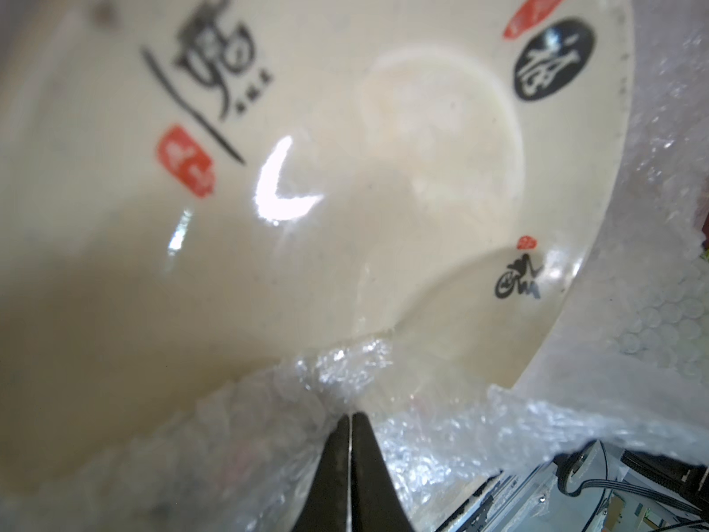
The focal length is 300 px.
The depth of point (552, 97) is 9.2 centimetres.
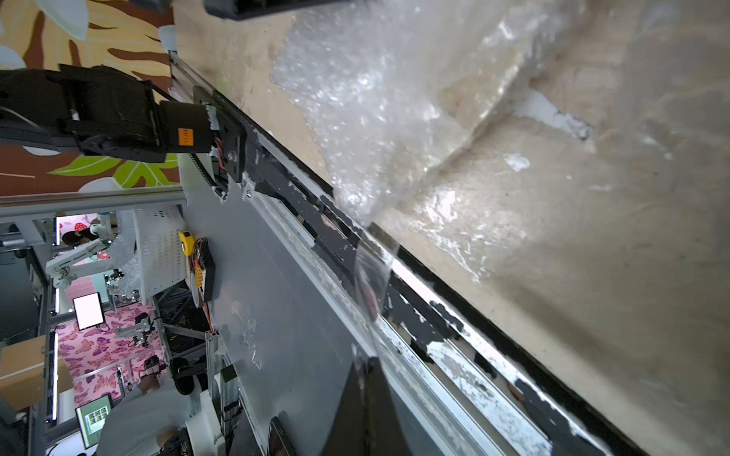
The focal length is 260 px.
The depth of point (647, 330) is 9.2 centimetres.
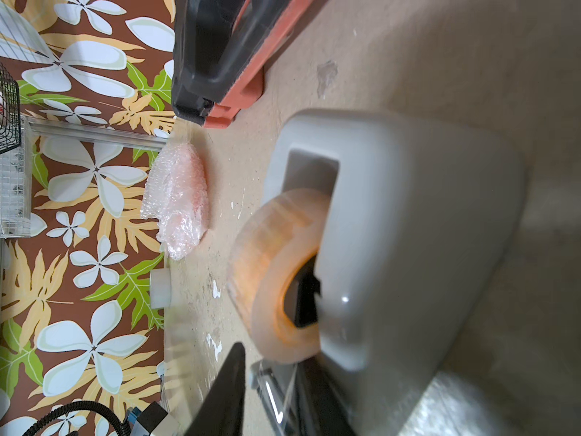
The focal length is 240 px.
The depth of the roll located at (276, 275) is 6.2 centimetres.
